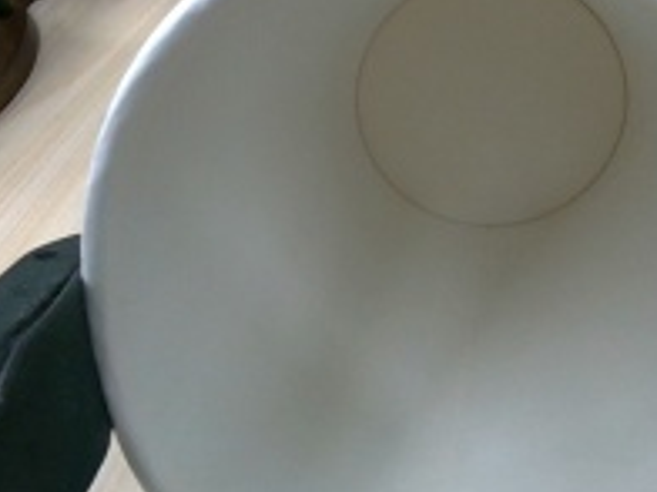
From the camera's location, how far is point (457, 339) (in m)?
0.110

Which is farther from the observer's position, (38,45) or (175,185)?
(38,45)

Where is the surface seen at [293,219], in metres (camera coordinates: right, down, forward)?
(-0.005, -0.004, 0.101)

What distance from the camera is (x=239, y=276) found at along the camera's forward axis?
0.095 meters

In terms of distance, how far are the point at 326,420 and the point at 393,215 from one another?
0.037 meters

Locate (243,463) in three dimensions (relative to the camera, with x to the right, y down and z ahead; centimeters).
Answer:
(-1.0, 2.6, 8.8)

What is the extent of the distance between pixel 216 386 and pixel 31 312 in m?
0.025

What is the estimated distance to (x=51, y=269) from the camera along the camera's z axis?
8.0cm

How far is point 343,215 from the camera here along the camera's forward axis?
0.363 ft

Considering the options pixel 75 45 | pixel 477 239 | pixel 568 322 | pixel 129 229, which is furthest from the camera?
pixel 75 45

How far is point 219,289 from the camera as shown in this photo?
3.63 inches

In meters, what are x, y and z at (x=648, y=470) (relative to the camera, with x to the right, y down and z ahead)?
(0.037, 0.026, 0.083)

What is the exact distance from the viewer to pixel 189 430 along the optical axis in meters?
0.086

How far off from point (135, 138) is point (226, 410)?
0.115 feet

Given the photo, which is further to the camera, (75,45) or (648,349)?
(75,45)

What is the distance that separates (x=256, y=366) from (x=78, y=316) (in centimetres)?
2.5

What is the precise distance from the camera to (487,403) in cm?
10.0

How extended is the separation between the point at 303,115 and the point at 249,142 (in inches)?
0.40

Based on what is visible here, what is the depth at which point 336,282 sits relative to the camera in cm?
10.7

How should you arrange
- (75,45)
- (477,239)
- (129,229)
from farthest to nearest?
(75,45) → (477,239) → (129,229)

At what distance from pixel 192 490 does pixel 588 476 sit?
4.6 cm

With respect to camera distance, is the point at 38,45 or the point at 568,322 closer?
the point at 568,322

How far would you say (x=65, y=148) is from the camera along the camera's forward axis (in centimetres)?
27.0
